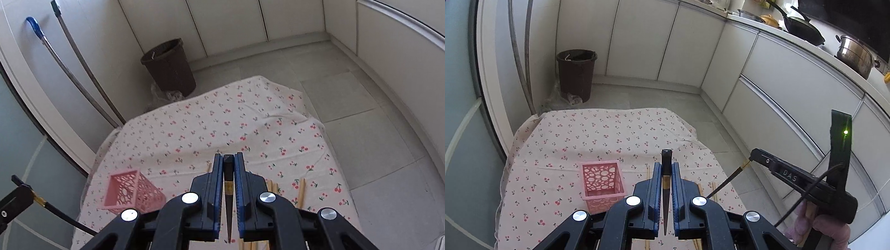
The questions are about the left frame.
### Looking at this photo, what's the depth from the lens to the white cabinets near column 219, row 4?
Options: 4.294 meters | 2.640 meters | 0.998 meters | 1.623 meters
0.998 meters

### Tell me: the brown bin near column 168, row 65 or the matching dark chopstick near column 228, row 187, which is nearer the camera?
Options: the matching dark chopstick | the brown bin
the matching dark chopstick

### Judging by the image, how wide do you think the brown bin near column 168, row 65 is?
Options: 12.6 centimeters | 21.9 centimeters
21.9 centimeters

